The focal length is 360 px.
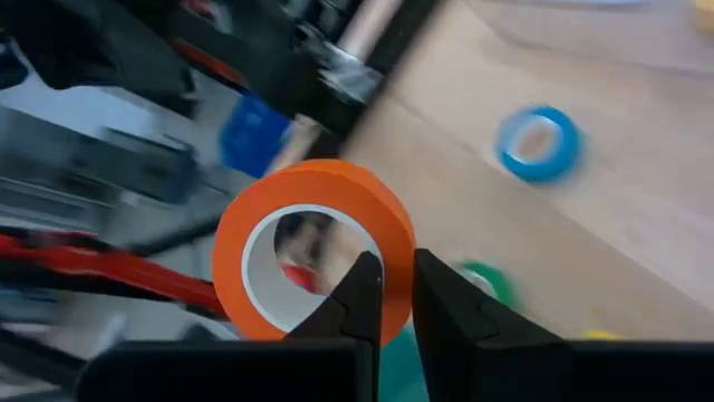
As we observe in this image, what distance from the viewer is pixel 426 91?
1.497 feet

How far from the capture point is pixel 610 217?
0.27m

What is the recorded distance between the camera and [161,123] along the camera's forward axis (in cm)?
401.8

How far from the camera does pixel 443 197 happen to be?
386 mm

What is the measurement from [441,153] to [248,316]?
13.15 inches

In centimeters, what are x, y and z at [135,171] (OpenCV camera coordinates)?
(-187.0, -26.8, 300.8)

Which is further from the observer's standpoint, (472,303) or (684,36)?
(684,36)

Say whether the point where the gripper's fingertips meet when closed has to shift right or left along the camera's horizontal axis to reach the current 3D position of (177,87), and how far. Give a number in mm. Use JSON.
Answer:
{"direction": "left", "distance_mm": 82}

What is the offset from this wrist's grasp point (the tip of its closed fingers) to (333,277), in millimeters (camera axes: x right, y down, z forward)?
(-44, 79, 368)

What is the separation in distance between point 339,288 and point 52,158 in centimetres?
491.3

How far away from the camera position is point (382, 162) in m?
0.48

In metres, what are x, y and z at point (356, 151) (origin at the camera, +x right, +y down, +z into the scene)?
(-0.003, -0.076, 0.528)

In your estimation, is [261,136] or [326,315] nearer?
[326,315]

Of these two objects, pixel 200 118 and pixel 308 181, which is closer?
pixel 308 181

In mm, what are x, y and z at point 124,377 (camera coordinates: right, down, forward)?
(-23, 17, 36)

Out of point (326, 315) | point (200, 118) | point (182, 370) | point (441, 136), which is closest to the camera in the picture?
point (182, 370)

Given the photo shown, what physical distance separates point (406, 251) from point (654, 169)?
0.26 metres

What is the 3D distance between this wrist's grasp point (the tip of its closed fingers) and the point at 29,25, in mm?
167

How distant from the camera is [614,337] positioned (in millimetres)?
234

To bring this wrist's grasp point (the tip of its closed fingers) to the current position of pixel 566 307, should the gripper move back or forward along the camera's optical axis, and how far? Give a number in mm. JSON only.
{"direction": "forward", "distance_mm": 161}

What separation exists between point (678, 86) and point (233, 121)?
2.48m

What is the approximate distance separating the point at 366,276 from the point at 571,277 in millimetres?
251

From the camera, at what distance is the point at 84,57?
153 mm

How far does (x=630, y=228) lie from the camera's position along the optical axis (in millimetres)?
255

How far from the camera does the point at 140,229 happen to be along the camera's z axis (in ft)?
11.74

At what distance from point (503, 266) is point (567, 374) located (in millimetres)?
301

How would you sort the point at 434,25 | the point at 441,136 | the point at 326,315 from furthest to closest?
1. the point at 434,25
2. the point at 441,136
3. the point at 326,315
